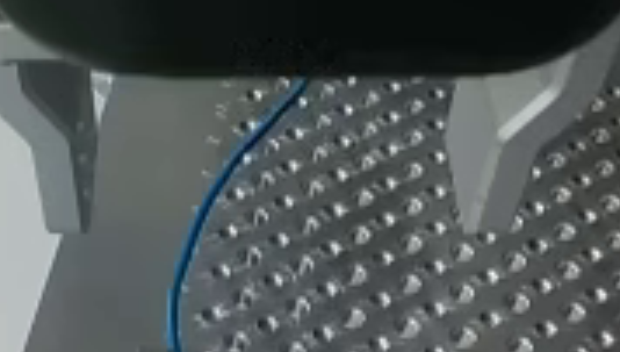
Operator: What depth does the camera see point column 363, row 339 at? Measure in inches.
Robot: 15.1
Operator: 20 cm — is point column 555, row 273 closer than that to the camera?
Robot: no
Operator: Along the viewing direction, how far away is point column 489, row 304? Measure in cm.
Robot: 40.3
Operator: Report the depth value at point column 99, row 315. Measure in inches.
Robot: 14.7
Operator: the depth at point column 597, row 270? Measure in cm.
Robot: 42.4
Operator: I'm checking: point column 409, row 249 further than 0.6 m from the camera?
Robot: no
